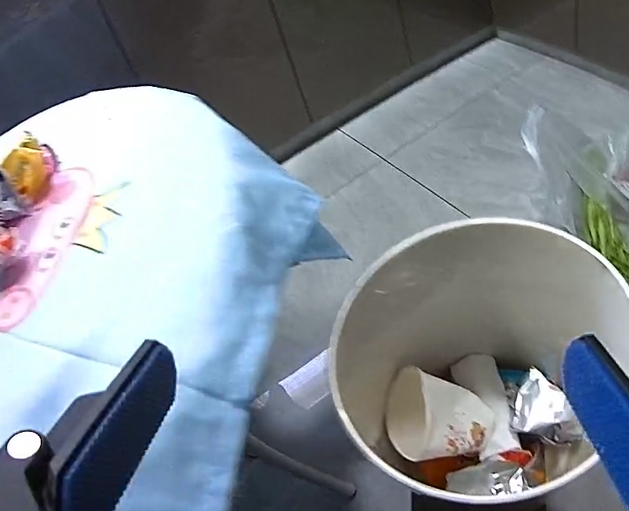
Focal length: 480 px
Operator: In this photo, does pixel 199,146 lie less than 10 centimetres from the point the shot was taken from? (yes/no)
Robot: no
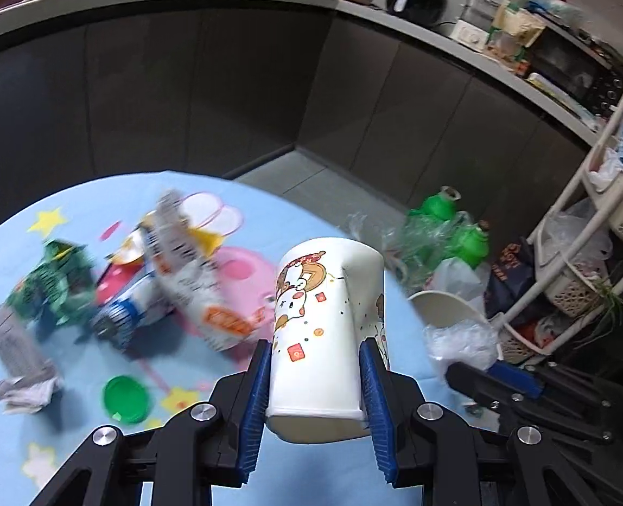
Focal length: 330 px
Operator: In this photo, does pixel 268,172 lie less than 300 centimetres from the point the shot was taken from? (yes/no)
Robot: yes
